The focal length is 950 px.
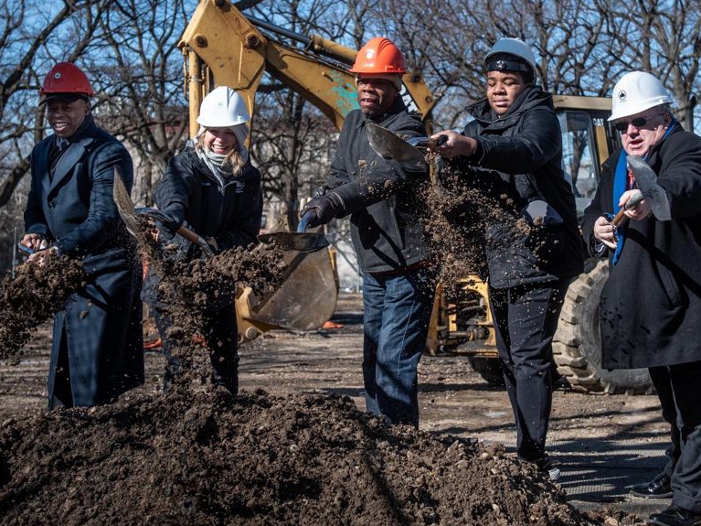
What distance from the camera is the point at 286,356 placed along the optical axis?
1214 centimetres

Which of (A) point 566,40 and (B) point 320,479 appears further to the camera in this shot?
(A) point 566,40

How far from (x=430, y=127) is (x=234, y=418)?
597 cm

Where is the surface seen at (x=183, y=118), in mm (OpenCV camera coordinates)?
(-4383, -3808, 25368)

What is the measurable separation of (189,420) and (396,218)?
1.37 m

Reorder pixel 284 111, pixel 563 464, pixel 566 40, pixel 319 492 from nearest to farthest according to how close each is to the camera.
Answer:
pixel 319 492 < pixel 563 464 < pixel 566 40 < pixel 284 111

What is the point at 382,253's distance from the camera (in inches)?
170

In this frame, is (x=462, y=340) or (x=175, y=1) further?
(x=175, y=1)

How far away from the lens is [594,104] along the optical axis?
911cm

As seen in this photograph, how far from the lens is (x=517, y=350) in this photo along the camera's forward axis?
417cm

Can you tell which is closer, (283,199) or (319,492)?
(319,492)

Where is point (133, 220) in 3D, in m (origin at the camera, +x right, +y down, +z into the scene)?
(-0.91, -0.18, 4.11)

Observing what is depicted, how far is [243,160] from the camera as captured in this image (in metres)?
4.76

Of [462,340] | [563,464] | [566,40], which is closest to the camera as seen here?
[563,464]

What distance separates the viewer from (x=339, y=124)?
400 inches

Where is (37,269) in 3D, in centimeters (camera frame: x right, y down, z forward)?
(-133, 3, 418)

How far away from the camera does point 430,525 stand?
3009mm

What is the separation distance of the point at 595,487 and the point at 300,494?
6.33 ft

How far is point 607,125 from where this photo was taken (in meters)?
9.21

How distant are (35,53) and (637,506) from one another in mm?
24026

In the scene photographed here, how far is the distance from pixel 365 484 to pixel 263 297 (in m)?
4.68

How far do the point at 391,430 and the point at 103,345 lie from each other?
1421mm

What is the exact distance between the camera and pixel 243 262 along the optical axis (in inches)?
163
